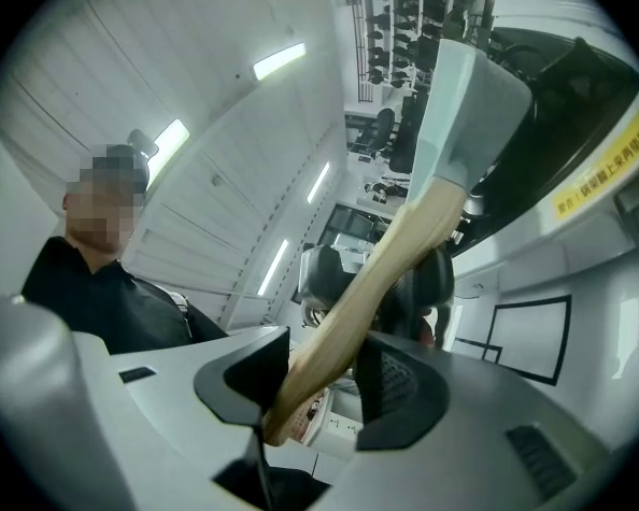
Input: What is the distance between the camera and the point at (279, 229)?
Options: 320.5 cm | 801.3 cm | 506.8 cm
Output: 320.5 cm
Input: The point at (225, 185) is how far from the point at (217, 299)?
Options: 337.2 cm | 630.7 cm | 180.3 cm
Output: 180.3 cm
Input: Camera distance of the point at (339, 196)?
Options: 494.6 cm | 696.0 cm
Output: 494.6 cm
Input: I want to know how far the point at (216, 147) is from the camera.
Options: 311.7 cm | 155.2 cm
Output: 155.2 cm
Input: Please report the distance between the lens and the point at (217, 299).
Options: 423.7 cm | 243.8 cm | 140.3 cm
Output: 243.8 cm
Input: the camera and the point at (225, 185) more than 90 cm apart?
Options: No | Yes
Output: Yes
